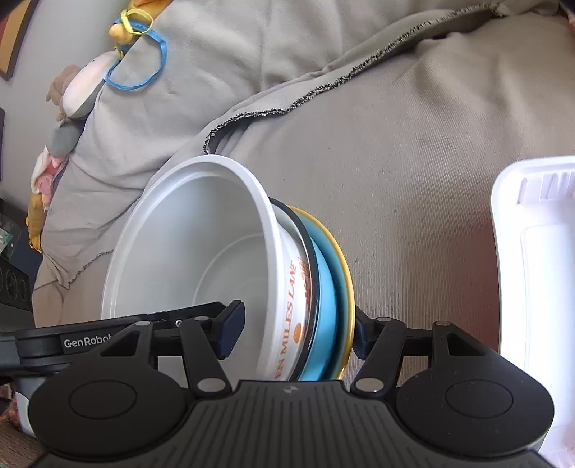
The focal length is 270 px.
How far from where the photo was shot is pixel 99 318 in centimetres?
49.6

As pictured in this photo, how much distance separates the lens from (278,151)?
31.6cm

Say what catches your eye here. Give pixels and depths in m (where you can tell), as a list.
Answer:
- white bowl [187, 252]: 0.151 m
- soft toy [79, 97]
- white foam tray [535, 273]
- yellow plate [346, 273]

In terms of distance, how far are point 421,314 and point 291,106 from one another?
32.5 cm

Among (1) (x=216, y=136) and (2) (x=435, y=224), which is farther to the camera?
(1) (x=216, y=136)

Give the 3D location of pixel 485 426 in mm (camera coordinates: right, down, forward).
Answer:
(41, 39, 35)

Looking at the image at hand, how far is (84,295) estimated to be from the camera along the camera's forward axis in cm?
67.7

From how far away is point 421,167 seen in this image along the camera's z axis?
186 millimetres

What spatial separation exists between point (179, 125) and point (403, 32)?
44.6 cm

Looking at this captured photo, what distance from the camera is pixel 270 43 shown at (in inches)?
13.39

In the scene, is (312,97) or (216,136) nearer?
(312,97)

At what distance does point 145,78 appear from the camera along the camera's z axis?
1.276 feet

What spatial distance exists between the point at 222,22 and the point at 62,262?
145.5 cm

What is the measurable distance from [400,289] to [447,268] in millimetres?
33

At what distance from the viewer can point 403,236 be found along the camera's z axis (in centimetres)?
17.3

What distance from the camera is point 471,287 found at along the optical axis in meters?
0.130

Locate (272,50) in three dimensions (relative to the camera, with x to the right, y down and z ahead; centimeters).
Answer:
(-3.0, -30.9, 34.9)

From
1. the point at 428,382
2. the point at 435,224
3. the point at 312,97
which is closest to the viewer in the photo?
the point at 428,382
